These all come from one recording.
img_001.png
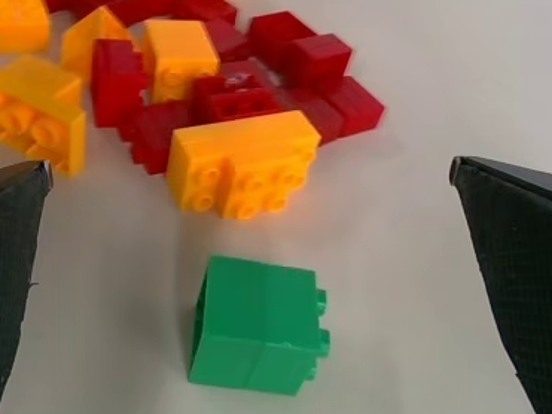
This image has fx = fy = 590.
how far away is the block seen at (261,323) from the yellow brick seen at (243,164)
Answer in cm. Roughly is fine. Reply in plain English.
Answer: It comes to 7 cm.
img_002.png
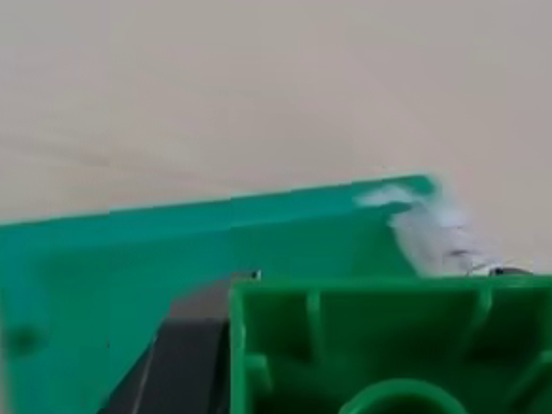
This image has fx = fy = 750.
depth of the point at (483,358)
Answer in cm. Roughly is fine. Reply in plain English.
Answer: It's roughly 7 cm from the lens.
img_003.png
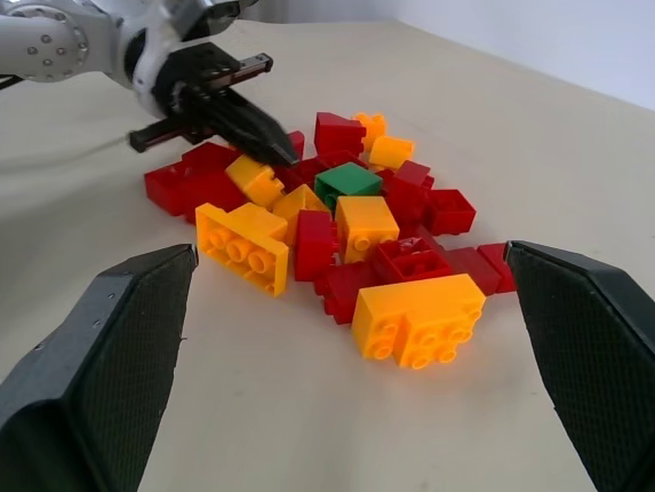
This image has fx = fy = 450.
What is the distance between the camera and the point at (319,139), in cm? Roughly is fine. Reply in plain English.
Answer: Somewhere near 37 cm.
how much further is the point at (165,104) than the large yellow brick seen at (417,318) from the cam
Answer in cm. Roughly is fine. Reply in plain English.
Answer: Something like 9 cm.
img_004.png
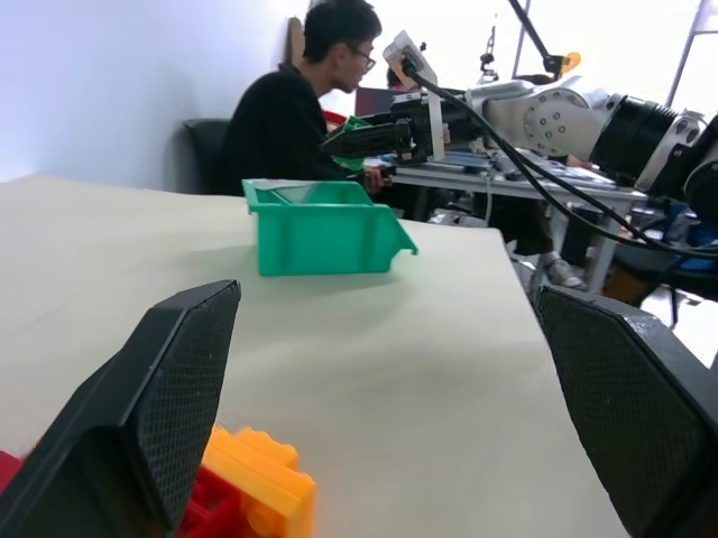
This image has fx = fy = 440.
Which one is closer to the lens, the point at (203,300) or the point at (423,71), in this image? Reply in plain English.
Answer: It's the point at (203,300).
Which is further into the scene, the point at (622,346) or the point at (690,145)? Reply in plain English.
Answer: That would be the point at (690,145).
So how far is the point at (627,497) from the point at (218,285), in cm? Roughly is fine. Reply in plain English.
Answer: Estimated: 8 cm.
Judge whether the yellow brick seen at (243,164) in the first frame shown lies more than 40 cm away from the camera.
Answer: no
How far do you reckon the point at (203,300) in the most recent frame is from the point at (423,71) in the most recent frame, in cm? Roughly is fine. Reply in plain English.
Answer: They're about 38 cm apart.
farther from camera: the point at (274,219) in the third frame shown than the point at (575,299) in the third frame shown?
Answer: yes
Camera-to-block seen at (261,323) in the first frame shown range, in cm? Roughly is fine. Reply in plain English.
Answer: About 18 cm.
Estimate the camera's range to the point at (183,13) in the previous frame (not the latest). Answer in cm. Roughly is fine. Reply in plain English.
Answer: Close to 25 cm.
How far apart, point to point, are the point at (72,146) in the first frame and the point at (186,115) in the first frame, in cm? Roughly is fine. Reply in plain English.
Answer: My estimate is 6 cm.
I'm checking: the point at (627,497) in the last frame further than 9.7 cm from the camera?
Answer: no
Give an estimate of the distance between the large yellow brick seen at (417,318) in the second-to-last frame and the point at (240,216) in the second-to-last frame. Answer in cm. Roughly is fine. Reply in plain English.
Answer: I'd say 11 cm.
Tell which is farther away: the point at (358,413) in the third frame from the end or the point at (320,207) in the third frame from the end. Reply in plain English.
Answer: The point at (320,207) in the third frame from the end, I'd say.
